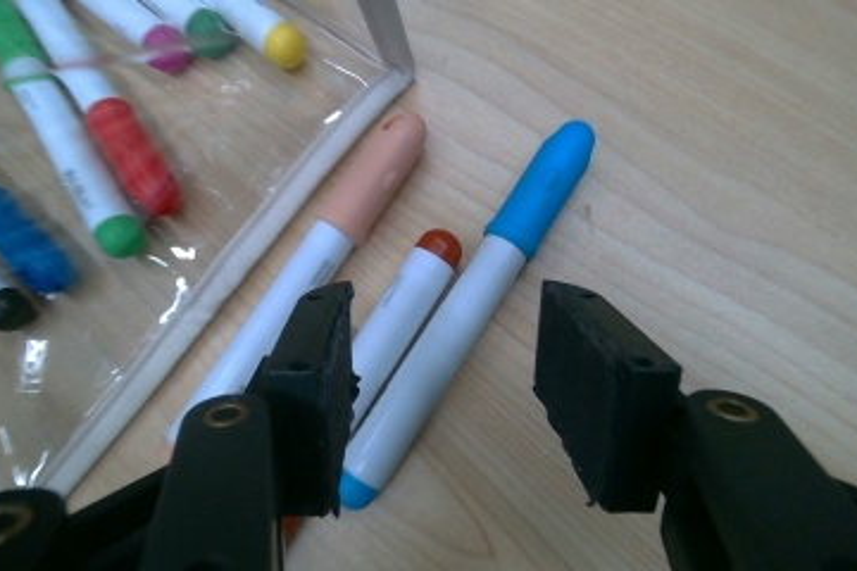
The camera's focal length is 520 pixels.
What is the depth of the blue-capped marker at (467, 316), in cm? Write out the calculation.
Actual size ≈ 1.4 cm
Edges: (444, 301), (484, 327)
Size in the image = sqrt((484 - 444)^2 + (327 - 301)^2) = 48 px
Distance = focal length * actual size / size in the image = 520 * 1.4 / 48 = 15.2 cm
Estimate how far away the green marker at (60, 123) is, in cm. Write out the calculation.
Actual size ≈ 1.4 cm
Edges: (39, 135), (75, 115)
Size in the image = sqrt((75 - 39)^2 + (135 - 115)^2) = 41 px
Distance = focal length * actual size / size in the image = 520 * 1.4 / 41 = 17.8 cm
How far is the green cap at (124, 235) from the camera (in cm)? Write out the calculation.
Actual size ≈ 1.4 cm
Edges: (100, 245), (142, 228)
Size in the image = sqrt((142 - 100)^2 + (245 - 228)^2) = 45 px
Distance = focal length * actual size / size in the image = 520 * 1.4 / 45 = 16.2 cm
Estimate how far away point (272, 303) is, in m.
0.159
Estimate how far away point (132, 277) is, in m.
0.181
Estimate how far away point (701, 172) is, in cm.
16.7
